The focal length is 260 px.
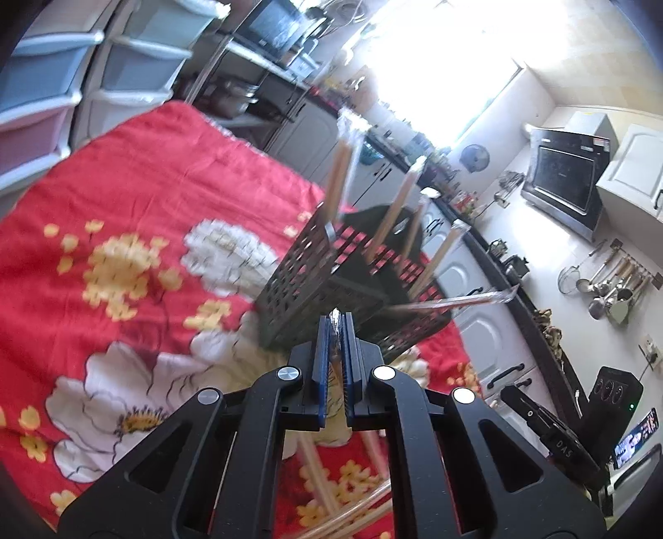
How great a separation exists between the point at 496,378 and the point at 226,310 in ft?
2.341

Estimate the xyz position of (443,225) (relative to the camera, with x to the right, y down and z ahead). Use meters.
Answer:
(0.683, -0.236, 1.440)

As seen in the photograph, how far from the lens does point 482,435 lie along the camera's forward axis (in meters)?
0.046

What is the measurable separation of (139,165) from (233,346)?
10.38 inches

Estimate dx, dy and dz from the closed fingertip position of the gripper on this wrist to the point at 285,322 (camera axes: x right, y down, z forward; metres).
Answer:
(-0.036, 0.011, 0.066)

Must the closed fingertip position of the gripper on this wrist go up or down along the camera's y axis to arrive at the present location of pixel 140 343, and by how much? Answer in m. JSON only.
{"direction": "down", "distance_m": 0.020}

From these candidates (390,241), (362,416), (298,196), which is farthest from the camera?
(298,196)

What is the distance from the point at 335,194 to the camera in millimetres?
201

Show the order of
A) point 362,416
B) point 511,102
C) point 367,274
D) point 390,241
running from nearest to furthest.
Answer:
point 362,416, point 367,274, point 390,241, point 511,102

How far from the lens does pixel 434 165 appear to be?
2143 millimetres

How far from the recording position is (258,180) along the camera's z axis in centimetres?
42.8

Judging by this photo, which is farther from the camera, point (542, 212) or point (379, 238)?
point (542, 212)

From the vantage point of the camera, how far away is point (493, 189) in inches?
81.08

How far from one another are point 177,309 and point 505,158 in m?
2.870

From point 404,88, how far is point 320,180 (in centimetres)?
131.3

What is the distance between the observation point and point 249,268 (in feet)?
0.873

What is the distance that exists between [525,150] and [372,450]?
2908 mm

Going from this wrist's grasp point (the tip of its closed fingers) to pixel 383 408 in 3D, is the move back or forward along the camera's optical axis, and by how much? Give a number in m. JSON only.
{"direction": "back", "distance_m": 0.065}

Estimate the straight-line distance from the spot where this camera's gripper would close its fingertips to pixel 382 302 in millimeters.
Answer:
81

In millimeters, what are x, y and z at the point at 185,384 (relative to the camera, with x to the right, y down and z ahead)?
(-103, 85, 146)

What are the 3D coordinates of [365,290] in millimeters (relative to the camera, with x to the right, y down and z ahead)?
(26, 19, 191)

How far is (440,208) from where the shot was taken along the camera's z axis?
5.215ft

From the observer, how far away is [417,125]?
6.947 ft

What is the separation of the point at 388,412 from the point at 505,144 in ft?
9.473

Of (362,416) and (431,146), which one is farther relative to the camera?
(431,146)

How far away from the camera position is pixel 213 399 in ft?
0.198

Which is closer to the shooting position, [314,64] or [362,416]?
[362,416]
